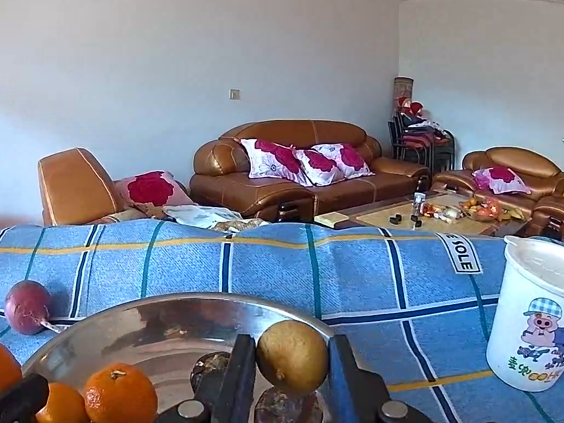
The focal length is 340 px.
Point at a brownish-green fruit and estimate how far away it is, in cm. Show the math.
Pixel: (292, 351)
Edge pixels: (281, 387), (305, 323)
Size in the image = √((305 - 281)² + (387 - 323)²) = 68 px
Real size ≈ 2.4 cm
Distance from the camera = focal length × real size / size in the image = 340 × 2.4 / 68 = 12.0 cm
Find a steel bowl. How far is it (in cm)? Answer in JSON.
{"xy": [161, 334], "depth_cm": 25.1}
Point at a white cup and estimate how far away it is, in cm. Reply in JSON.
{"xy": [553, 297], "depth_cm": 16.8}
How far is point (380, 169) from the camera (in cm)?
317.6
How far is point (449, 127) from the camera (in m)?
3.612
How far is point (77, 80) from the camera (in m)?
1.760
